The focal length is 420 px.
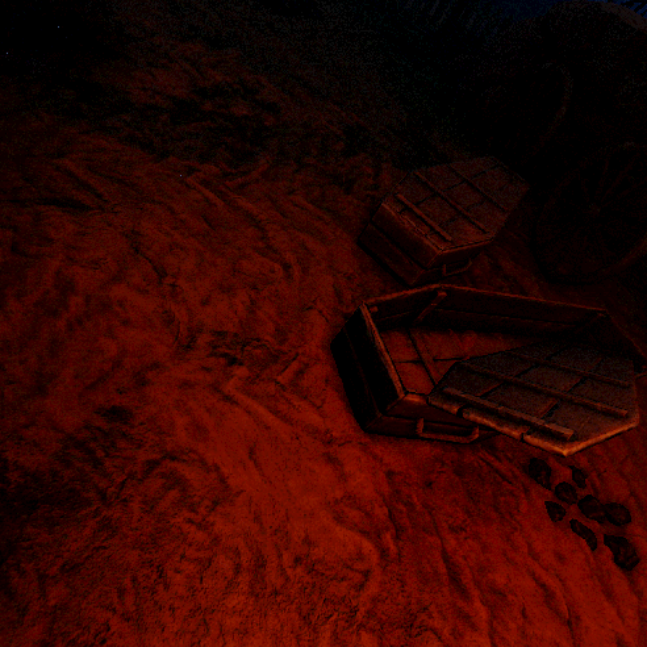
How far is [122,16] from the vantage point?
3.10 metres

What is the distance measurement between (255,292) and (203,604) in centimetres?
131

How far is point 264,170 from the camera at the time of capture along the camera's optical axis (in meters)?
2.89

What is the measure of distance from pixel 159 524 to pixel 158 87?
2902mm

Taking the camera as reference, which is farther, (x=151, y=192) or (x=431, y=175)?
(x=431, y=175)

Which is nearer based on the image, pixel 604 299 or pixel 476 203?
pixel 476 203

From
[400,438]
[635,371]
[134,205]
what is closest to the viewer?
[400,438]

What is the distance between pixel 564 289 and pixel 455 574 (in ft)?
9.18

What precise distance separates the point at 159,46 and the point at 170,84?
43 cm

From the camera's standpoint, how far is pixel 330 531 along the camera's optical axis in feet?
5.33

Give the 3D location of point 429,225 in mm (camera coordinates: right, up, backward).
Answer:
(632, 599, -2535)

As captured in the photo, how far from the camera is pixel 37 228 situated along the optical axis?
1849 mm

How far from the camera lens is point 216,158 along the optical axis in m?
2.72

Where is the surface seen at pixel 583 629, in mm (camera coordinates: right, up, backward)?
(1048, -1232, -1865)

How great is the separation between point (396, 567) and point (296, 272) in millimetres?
1471

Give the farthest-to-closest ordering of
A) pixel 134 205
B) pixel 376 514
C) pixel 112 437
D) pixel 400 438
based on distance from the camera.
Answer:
pixel 134 205, pixel 400 438, pixel 376 514, pixel 112 437

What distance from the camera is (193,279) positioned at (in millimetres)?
2039

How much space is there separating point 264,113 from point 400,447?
2.71 metres

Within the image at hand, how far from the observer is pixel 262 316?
2073mm

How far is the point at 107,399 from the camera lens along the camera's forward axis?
156 centimetres

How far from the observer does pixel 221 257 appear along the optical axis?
7.32 ft

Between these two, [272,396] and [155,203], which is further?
[155,203]

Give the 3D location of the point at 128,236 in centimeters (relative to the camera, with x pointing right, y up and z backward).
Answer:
(-99, 45, -205)
